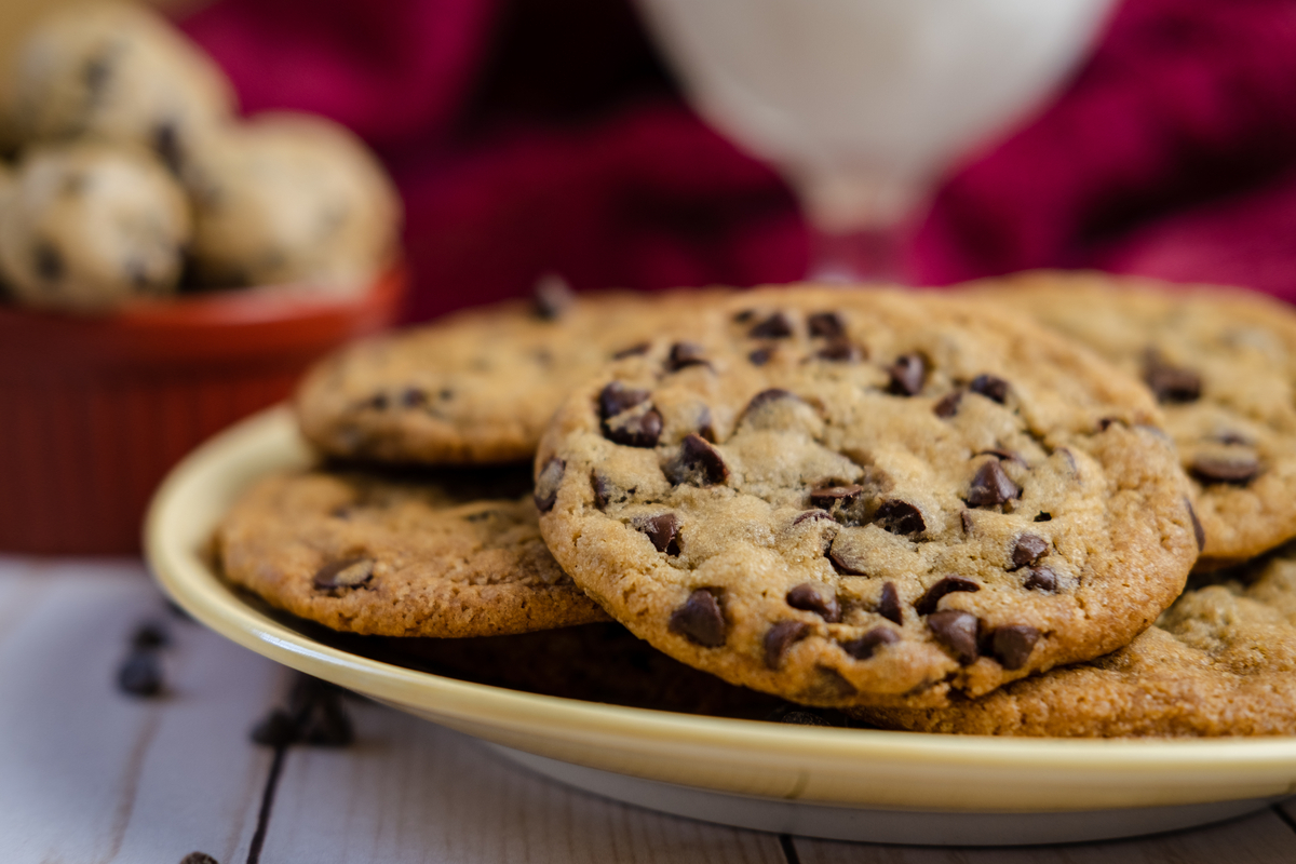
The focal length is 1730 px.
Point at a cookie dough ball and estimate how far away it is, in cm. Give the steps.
Location: (292, 206)
Opposite edges: (193, 199), (397, 214)
Apparent span = √((397 − 193)² + (214 − 199)²) = 205 px
Actual span ≈ 3.7 cm
Depth = focal length × actual span / apparent span = 1730 × 3.7 / 205 = 31.2 cm
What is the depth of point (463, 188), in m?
0.40
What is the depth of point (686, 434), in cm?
22.4
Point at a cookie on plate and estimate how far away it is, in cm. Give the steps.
Location: (867, 496)
Opposite edges: (540, 481), (1188, 517)
Apparent span = √((1188 − 540)² + (517 − 481)²) = 649 px
Actual span ≈ 8.1 cm
Depth = focal length × actual span / apparent span = 1730 × 8.1 / 649 = 21.6 cm
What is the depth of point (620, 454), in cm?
22.1
